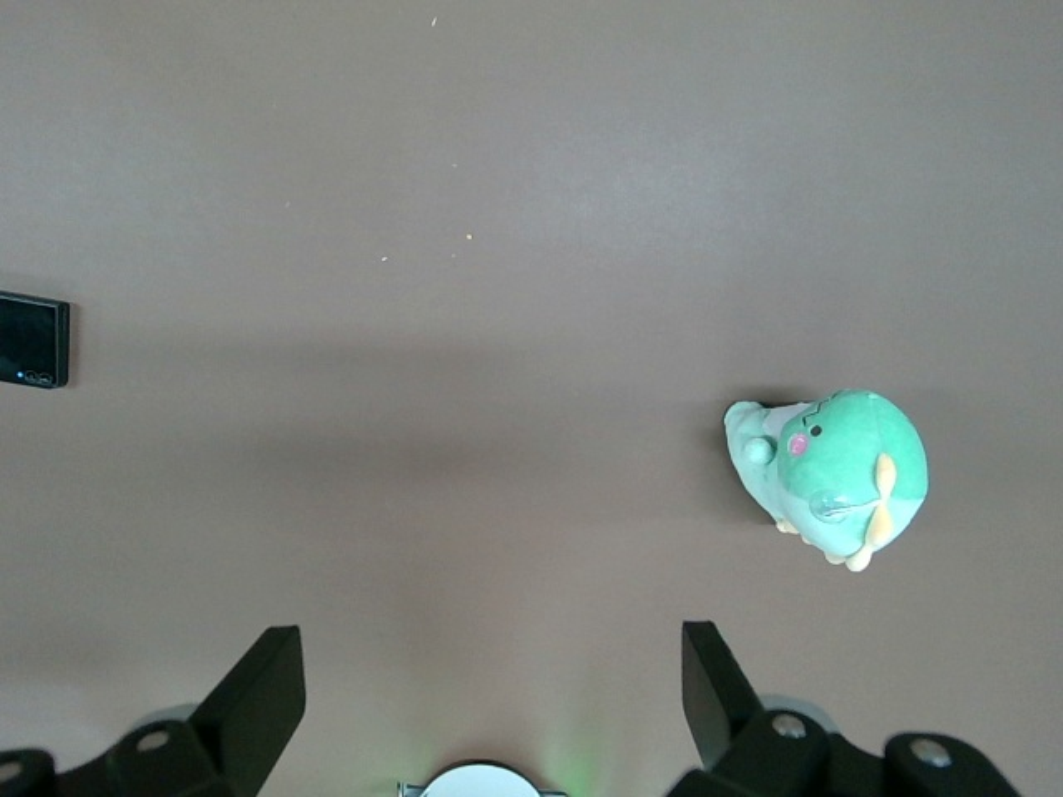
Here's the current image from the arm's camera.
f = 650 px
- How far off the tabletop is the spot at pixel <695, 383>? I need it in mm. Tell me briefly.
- Its height is 0 millimeters.
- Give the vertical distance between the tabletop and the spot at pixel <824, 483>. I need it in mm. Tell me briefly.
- It's 168 millimeters up.
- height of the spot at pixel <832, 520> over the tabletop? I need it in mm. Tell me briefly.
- Its height is 169 millimeters.
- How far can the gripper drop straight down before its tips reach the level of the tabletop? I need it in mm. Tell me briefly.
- The drop is 453 millimeters.
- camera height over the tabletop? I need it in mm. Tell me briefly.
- It's 600 millimeters up.
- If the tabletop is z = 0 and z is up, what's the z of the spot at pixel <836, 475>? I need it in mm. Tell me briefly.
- It's 170 millimeters up.
